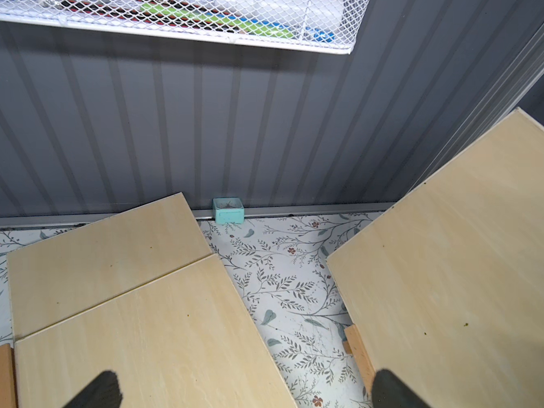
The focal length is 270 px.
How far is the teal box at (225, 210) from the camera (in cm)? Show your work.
True span ≈ 5.9 cm
Edge pixels: (213, 210), (243, 210)
Apparent span = 243 − 213 = 30 px
Depth = focal length × true span / apparent span = 270 × 5.9 / 30 = 53.1 cm
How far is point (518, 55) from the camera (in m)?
0.448
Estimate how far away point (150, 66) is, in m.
0.375
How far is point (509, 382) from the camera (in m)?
0.273
